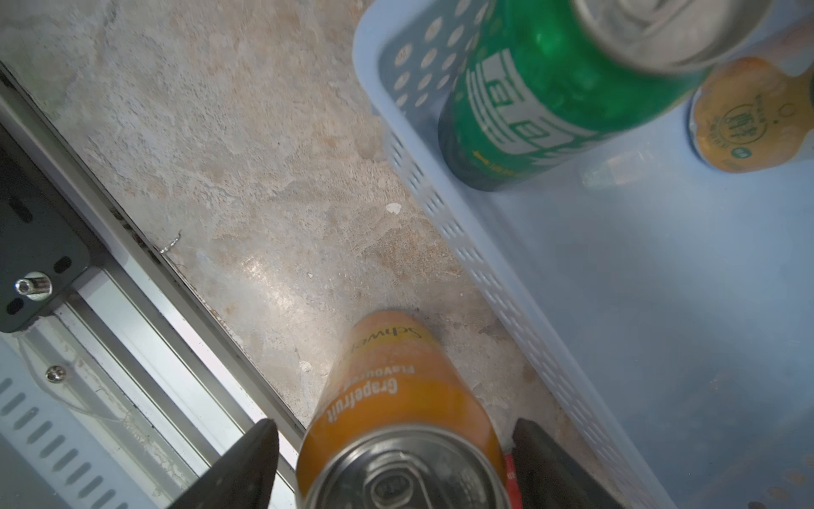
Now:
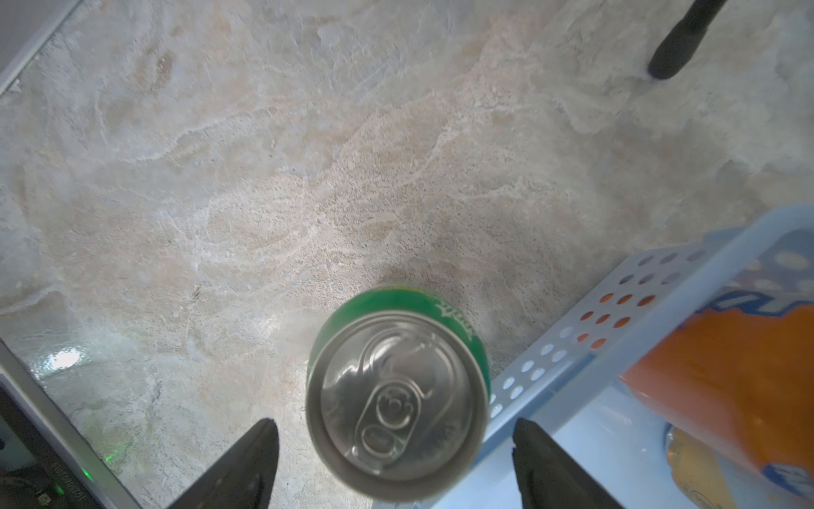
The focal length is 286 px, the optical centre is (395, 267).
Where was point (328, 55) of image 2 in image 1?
out of view
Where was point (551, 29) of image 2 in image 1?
out of view
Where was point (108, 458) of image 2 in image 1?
[42, 97]
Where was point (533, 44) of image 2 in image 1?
out of view
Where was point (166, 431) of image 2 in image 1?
[126, 66]
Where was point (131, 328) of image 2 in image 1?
out of view
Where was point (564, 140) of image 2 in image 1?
out of view
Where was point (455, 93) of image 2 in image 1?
out of view
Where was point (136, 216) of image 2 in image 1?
out of view
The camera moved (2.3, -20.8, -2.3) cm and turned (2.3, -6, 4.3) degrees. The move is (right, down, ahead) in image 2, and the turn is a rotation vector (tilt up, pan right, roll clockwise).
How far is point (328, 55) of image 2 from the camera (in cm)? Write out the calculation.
Same point in image 1: out of view, so can't triangulate
Estimated depth ≈ 20.1 cm
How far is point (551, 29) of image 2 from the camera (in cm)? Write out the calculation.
Same point in image 1: out of view, so can't triangulate
Estimated depth ≈ 19.1 cm
